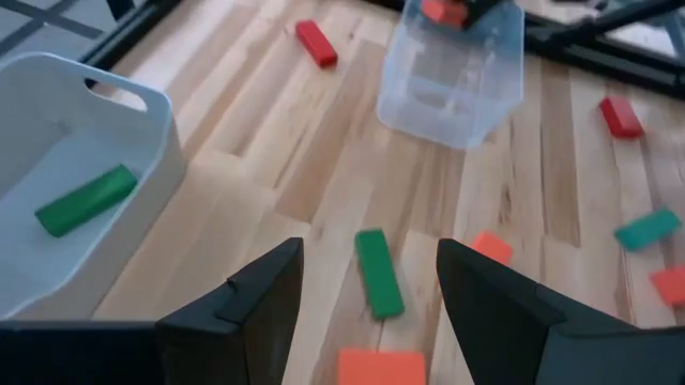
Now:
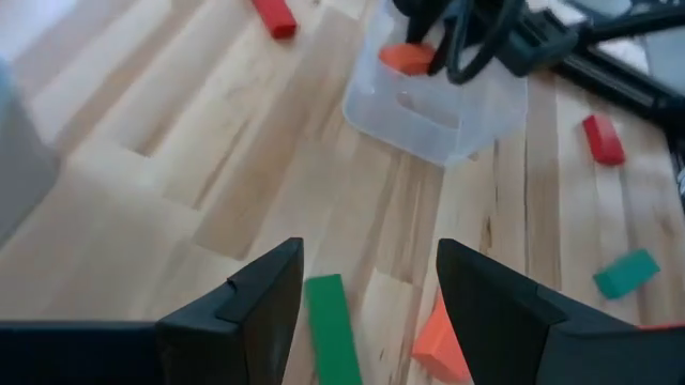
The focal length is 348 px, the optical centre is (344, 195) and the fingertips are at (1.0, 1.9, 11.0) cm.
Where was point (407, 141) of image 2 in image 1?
[430, 132]
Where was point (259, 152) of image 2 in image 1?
[316, 149]
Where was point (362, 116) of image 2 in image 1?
[392, 116]
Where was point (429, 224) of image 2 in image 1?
[454, 194]
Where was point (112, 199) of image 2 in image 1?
[220, 186]
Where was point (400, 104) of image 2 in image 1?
[420, 102]
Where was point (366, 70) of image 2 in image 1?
[392, 80]
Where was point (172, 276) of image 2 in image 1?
[262, 234]
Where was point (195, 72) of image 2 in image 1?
[266, 98]
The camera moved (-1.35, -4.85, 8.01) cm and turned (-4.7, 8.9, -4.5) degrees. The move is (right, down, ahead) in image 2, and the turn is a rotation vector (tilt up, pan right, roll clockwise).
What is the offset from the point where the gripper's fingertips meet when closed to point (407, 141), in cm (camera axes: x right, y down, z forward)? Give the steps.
Match in image 1: (430, 132)
Lens distortion: small
Without the rotation = (430, 132) rotated by (4.7, -8.9, 4.5) degrees = (381, 109)
Parallax in y = 109 - 141 = -32 px
Pixels from centre = 109 - 195 = -86 px
Depth = (focal length · move down - pixels from centre · move ahead) / parallax = (348 · (-4.85) - (-86) · 8.01) / (-32) = (-1687.8 - (-688.86)) / (-32) = -998.94 / (-32) = 31.2 cm
Right of the camera = (x - centre x) · depth / focal length = (407 - 344) · 31.2 / 348 = 5.6 cm
Down from the camera = (y - centre y) · depth / focal length = (141 - 195) · 31.2 / 348 = -4.8 cm
Offset = (right, down, depth) - fingertips = (5.6, -4.8, 31.2) - (1.0, 1.9, 11.0) = (4.6, -6.7, 20.2) cm
Is that point where the fingertips would close? no
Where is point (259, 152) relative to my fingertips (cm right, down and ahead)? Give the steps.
Match in image 1: (316, 149)
Lens distortion: small
Without the rotation = (316, 149) rotated by (4.7, -8.9, 4.5) degrees = (265, 114)
Parallax in y = 114 - 152 = -38 px
Pixels from centre = 114 - 195 = -81 px
Depth = (focal length · move down - pixels from centre · move ahead) / parallax = (348 · (-4.85) - (-81) · 8.01) / (-38) = (-1687.8 - (-648.81)) / (-38) = -1038.99 / (-38) = 27.3 cm
Right of the camera = (x - centre x) · depth / focal length = (259 - 344) · 27.3 / 348 = -6.7 cm
Down from the camera = (y - centre y) · depth / focal length = (152 - 195) · 27.3 / 348 = -3.4 cm
Offset = (right, down, depth) - fingertips = (-6.7, -3.4, 27.3) - (1.0, 1.9, 11.0) = (-7.7, -5.3, 16.3) cm
Is that point where the fingertips would close? no
